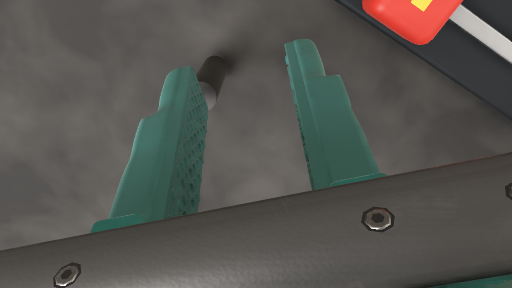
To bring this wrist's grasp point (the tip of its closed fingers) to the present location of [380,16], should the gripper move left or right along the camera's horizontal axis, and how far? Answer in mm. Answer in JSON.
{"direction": "right", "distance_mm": 50}

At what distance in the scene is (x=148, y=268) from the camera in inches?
2.47

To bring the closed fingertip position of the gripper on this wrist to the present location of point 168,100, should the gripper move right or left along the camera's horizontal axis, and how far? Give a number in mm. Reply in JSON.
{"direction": "left", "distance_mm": 24}

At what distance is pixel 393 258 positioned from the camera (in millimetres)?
54

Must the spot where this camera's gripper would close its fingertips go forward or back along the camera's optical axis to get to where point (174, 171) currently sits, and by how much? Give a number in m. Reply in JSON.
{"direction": "back", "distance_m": 0.047}

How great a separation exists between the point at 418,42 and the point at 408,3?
0.62 inches

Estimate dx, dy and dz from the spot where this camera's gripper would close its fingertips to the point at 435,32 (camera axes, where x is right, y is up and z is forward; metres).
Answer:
(0.071, 0.016, -0.003)

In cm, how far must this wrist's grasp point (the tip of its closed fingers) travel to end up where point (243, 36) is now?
6.1

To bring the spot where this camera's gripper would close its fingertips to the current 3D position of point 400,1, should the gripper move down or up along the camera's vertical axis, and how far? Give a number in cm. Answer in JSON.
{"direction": "up", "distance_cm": 2.6}

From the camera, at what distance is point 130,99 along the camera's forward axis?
0.22 meters

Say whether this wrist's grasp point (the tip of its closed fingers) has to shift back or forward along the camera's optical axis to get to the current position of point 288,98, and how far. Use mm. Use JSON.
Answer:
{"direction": "forward", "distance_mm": 66}

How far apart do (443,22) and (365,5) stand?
0.03 meters

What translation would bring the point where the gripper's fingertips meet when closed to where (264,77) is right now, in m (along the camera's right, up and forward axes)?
(0.009, 0.010, 0.062)

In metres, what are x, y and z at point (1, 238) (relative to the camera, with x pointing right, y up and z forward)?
(-0.166, -0.062, 0.262)

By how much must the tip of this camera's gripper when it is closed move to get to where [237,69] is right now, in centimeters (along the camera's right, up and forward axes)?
(-0.5, 1.4, 6.1)

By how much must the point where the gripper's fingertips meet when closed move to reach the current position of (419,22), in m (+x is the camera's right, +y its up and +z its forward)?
(0.064, 0.019, -0.005)

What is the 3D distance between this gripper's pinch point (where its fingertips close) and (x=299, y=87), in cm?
3.8

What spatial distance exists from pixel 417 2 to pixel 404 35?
0.01 metres

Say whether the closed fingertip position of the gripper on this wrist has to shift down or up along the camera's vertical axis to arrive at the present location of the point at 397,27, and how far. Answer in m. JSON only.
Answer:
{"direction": "up", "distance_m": 0.018}

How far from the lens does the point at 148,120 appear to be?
12.2 cm
